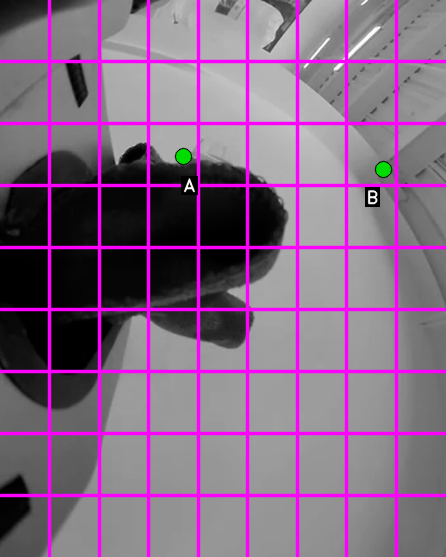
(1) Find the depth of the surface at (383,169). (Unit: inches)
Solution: roughly 48.1 inches
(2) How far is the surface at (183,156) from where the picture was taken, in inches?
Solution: roughly 10.8 inches
